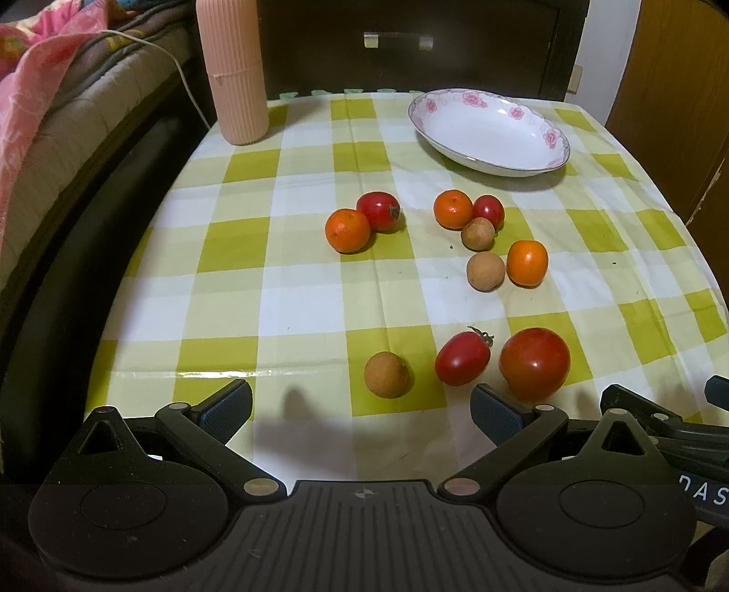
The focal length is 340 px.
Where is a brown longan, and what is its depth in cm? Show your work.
Location: (386, 375)
Edges: (374, 354), (399, 397)
Span in pixels = sqrt((399 - 374)^2 + (397 - 354)^2) = 50 px
Physical span ≈ 2.8 cm
Distance from the camera = focal length * physical span / span in pixels = 340 * 2.8 / 50 = 19.0 cm
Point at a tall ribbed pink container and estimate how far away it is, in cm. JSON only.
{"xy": [235, 68], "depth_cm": 25.0}
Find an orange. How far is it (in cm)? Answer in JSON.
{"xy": [347, 230], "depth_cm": 23.0}
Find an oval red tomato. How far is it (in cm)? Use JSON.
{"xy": [461, 358], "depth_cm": 18.0}
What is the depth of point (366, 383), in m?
0.181
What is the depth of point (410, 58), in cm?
36.5
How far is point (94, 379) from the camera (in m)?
0.180
